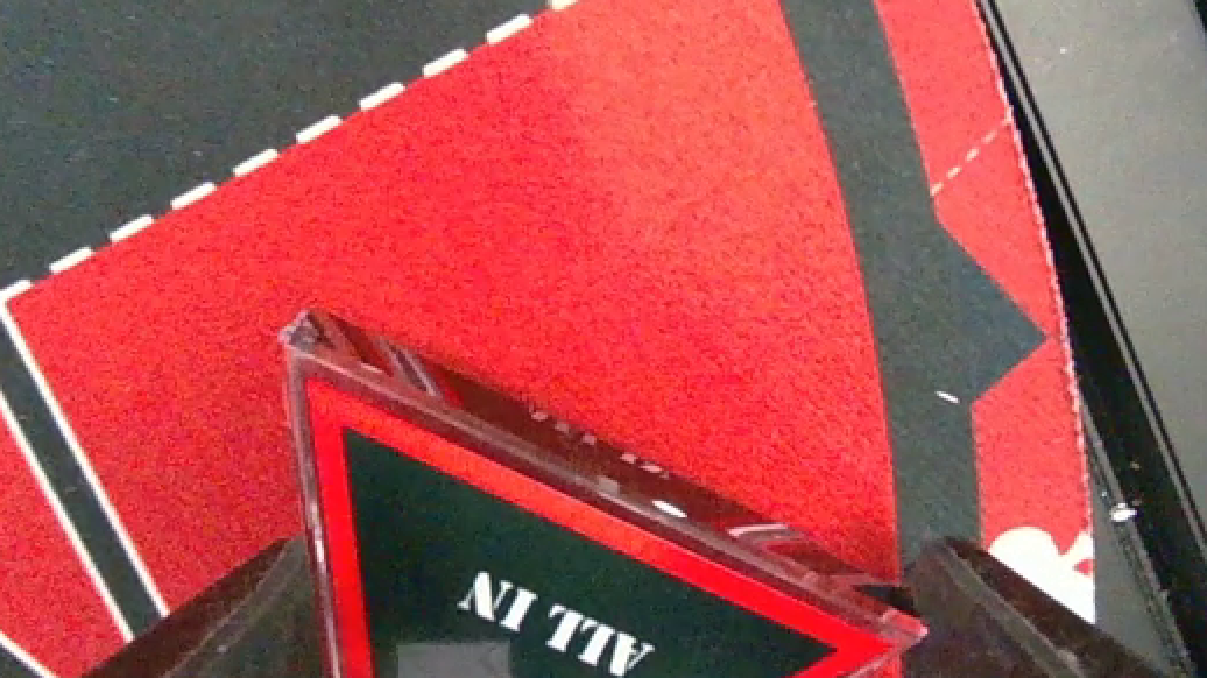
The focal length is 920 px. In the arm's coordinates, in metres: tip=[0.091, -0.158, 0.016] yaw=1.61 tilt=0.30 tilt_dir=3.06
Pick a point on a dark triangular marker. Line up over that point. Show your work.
Dark triangular marker: pixel (562, 623)
Where the gripper would land: (618, 597)
Gap right in the image ~ -0.005 m
Gap up in the image ~ 0.000 m
Image right, in the arm's axes = (cos(yaw), sin(yaw)) = (cos(1.61), sin(1.61)) = (-0.039, 0.999)
Image up, in the arm's axes = (-sin(yaw), cos(yaw)) = (-0.999, -0.039)
Move = gap right * image right + gap up * image up = -0.005 * (-0.039, 0.999) + 0.000 * (-0.999, -0.039) = (0.000, -0.005) m
Goal = tip + move = (0.091, -0.158) + (0.000, -0.005) = (0.091, -0.163) m
Distance to move = sqrt(0.000**2 + (-0.005)**2) = 0.005 m
Lined up before the move (within 0.02 m)? 0.005 < 0.02, so yes
